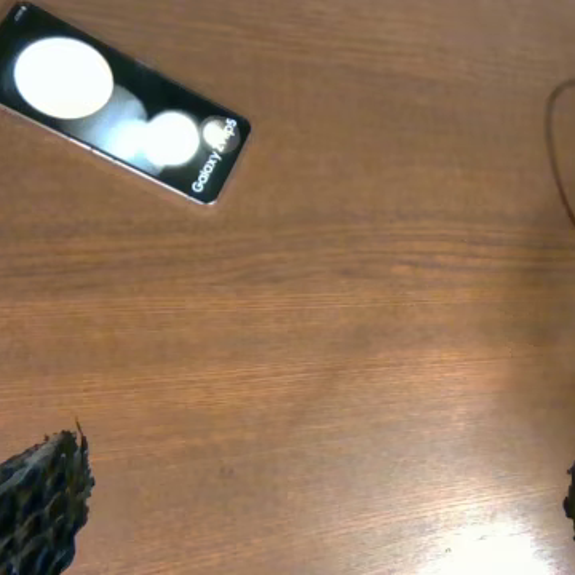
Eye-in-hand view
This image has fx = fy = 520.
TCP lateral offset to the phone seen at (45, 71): 7.3 in left.
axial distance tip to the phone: 11.0 in.
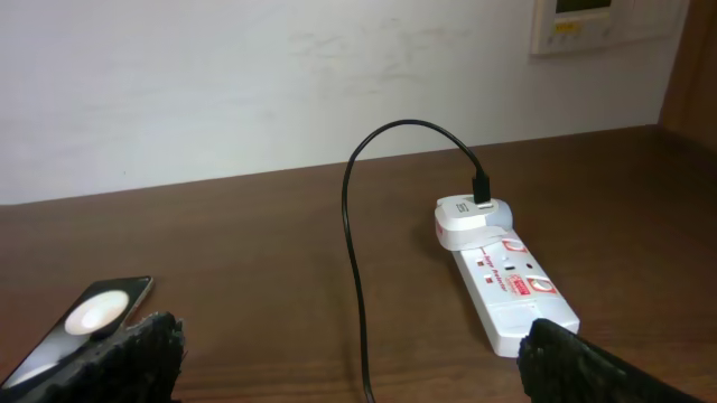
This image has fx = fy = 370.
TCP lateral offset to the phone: 9.9 in left.
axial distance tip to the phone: 8.0 in.
